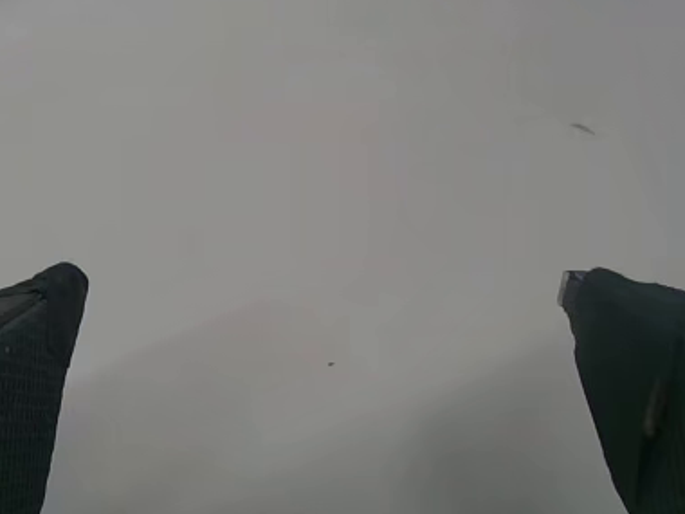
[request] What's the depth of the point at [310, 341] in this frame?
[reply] 0.14 metres.
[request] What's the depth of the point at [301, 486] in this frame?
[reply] 0.12 metres.
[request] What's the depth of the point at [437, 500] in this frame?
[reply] 0.12 metres.
